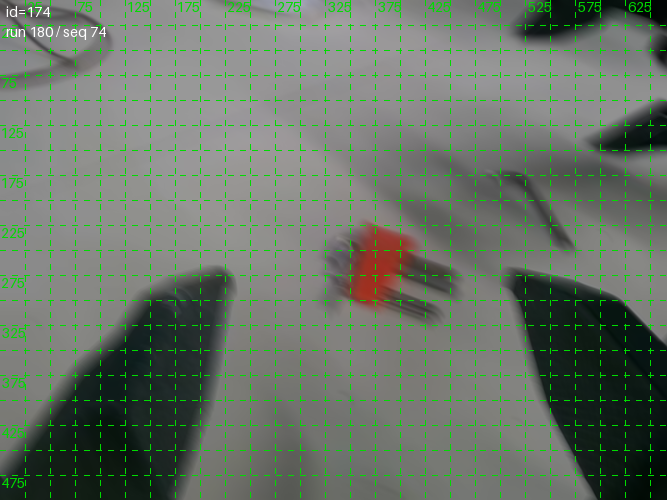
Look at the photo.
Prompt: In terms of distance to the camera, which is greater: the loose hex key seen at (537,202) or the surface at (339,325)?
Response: the loose hex key seen at (537,202)

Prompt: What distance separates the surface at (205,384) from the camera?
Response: approx. 83 mm

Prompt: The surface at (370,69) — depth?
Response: approx. 368 mm

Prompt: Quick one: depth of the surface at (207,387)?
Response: approx. 85 mm

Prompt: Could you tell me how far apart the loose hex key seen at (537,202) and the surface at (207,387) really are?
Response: approx. 234 mm

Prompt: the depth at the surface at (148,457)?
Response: approx. 61 mm

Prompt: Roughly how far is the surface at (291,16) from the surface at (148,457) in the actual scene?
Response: approx. 477 mm

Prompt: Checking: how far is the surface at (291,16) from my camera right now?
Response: approx. 441 mm

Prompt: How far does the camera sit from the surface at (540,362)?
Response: approx. 93 mm

